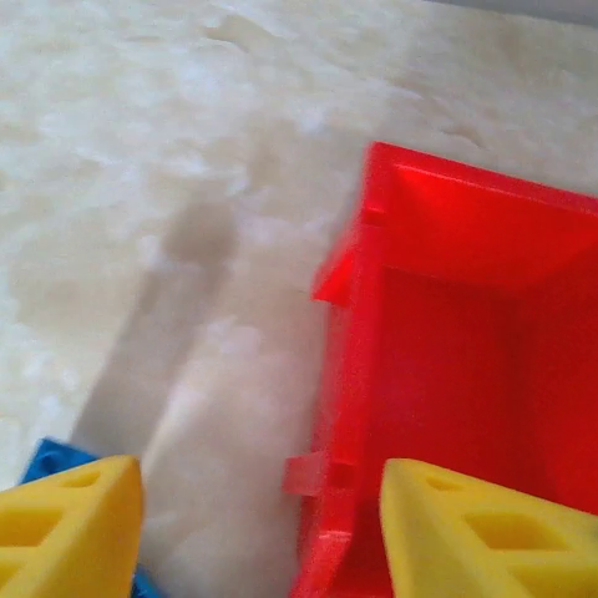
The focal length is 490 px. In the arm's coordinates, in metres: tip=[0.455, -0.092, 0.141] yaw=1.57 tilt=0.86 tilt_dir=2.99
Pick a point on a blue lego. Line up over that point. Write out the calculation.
Blue lego: at (55, 455)
Spot straight below the gripper: (208, 493)
Error right in the image ≈ -0.057 m
Error up in the image ≈ 0.011 m
Image right, in the arm's axes = (cos(yaw), sin(yaw)) = (cos(1.57), sin(1.57)) = (0.001, 1.000)
Image up, in the arm's axes = (-sin(yaw), cos(yaw)) = (-1.000, 0.001)
Move = error right · image right + error up · image up = -0.057 · (0.001, 1.000) + 0.011 · (-1.000, 0.001) = (-0.011, -0.057) m
Target = tip + move = (0.455, -0.092) + (-0.011, -0.057) = (0.444, -0.149) m
Length of the move = √((-0.011)² + (-0.057)²) = 0.058 m
Lined up to begin with (within 0.02 m)? 0.058 ≥ 0.02, so no
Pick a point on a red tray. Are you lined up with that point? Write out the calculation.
Red tray: at (497, 323)
Spot straight below the gripper: (208, 493)
Error right in the image ≈ 0.147 m
Error up in the image ≈ 0.085 m
Image right, in the arm's axes = (cos(yaw), sin(yaw)) = (cos(1.57), sin(1.57)) = (0.001, 1.000)
Image up, in the arm's axes = (-sin(yaw), cos(yaw)) = (-1.000, 0.001)
Move = error right · image right + error up · image up = 0.147 · (0.001, 1.000) + 0.085 · (-1.000, 0.001) = (-0.085, 0.147) m
Target = tip + move = (0.455, -0.092) + (-0.085, 0.147) = (0.370, 0.055) m
Length of the move = √((-0.085)² + 0.147²) = 0.170 m
Lined up (within 0.02 m)? 0.170 ≥ 0.02, so no
